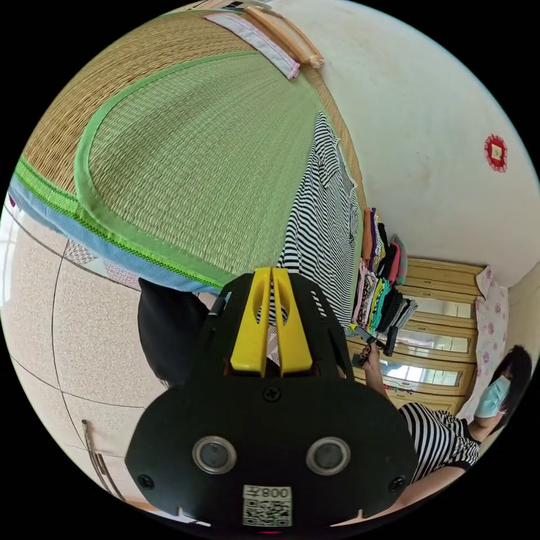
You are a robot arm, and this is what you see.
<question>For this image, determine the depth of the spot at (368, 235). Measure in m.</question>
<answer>Roughly 1.096 m from the viewpoint.</answer>
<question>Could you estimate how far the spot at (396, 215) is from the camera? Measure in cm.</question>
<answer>About 121.4 cm.</answer>
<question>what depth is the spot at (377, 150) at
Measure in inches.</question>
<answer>Approximately 29.3 in.</answer>
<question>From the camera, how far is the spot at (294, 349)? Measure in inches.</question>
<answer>Somewhere near 2.7 in.</answer>
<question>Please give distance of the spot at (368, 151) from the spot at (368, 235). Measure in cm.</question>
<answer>I get 64.5 cm.</answer>
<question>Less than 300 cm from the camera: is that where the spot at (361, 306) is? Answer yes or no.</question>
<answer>Yes</answer>
